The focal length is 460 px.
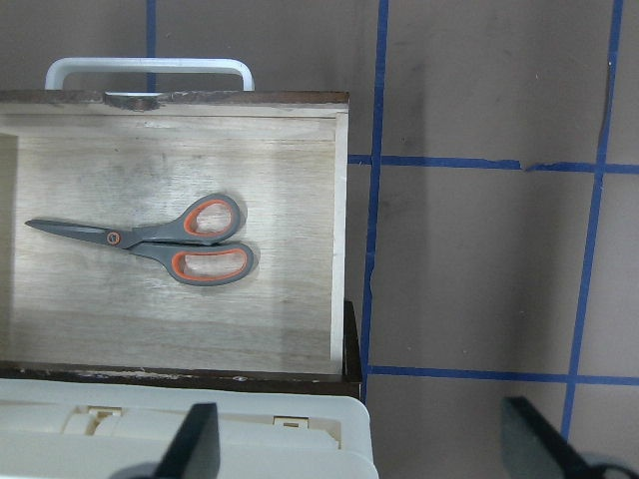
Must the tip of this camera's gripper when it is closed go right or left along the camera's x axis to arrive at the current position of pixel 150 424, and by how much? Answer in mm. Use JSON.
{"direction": "left", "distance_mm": 115}

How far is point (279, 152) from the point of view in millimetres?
394

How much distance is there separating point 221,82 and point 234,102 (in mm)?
174

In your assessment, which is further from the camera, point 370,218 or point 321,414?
point 370,218

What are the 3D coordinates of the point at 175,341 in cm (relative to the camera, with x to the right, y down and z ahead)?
(-12.6, 8.7, 40.1)

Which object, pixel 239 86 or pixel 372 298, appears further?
pixel 372 298

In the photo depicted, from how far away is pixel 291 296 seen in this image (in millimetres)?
396

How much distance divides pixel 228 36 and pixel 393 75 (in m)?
0.176

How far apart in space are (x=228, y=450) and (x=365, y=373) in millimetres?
297

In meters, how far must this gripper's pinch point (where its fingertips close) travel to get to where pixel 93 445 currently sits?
0.180

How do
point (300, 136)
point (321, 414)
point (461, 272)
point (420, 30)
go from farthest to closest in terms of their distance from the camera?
1. point (461, 272)
2. point (420, 30)
3. point (300, 136)
4. point (321, 414)

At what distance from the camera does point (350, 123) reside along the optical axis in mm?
487

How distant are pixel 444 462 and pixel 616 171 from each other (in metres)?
0.378

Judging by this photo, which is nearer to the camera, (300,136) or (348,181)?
(300,136)

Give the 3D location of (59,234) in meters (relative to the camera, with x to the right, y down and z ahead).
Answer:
(-0.224, -0.006, 0.397)

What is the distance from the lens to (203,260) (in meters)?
0.398

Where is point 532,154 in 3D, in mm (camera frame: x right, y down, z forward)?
(222, -92, 486)

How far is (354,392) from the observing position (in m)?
0.312

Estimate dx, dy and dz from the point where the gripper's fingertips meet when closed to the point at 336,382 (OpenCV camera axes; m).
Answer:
(-0.001, 0.037, 0.150)

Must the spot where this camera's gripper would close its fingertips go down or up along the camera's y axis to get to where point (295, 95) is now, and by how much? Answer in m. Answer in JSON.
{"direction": "up", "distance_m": 0.162}

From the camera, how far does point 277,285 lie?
396 mm

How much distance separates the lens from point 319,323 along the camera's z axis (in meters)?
0.395

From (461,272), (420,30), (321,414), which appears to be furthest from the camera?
(461,272)

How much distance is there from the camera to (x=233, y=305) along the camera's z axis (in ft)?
1.306

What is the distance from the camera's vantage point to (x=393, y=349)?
0.526 meters

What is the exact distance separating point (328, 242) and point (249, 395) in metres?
0.144

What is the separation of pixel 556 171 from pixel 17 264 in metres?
0.529
